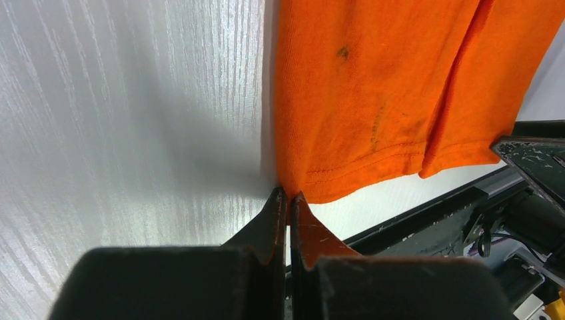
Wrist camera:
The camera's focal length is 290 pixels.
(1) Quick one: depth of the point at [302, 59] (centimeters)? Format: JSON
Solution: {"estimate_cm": 11.1}
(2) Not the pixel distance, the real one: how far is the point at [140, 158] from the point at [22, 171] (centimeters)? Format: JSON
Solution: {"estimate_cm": 3.2}
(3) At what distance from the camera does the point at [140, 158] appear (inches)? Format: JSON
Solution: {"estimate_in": 4.0}
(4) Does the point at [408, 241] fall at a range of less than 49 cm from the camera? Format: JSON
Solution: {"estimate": true}
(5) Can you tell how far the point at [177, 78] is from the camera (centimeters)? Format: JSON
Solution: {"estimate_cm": 9.5}
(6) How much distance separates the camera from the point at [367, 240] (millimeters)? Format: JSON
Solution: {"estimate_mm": 250}
